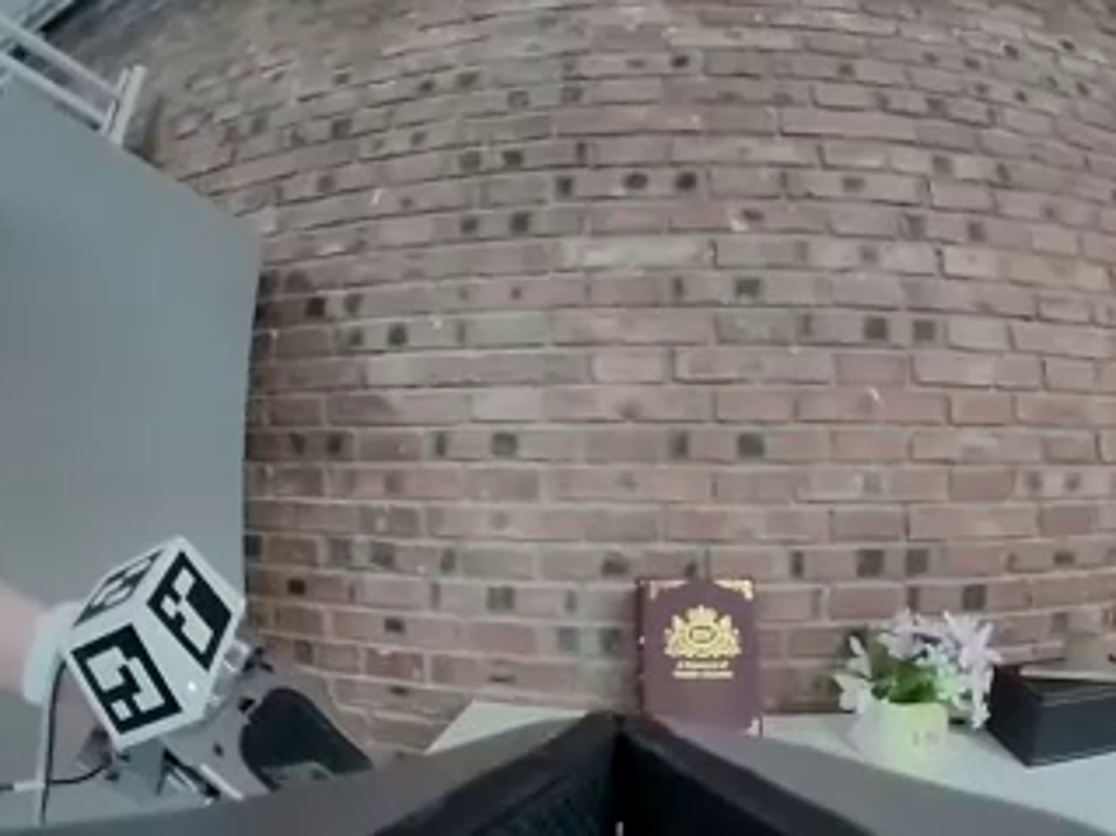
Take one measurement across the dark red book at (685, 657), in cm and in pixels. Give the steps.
True size ≈ 15.4 cm
Endpoints: (641, 657), (757, 657)
Size in pixels = 757 - 641 = 116 px
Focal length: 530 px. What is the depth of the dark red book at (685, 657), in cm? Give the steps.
Distance = focal length · true size / size in pixels = 530 · 15.4 / 116 = 70.4 cm
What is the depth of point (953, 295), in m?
0.73
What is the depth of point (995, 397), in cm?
72.4
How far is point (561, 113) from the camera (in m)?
0.80
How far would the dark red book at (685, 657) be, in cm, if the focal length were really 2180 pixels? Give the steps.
Distance = focal length · true size / size in pixels = 2180 · 15.4 / 116 = 289.4 cm
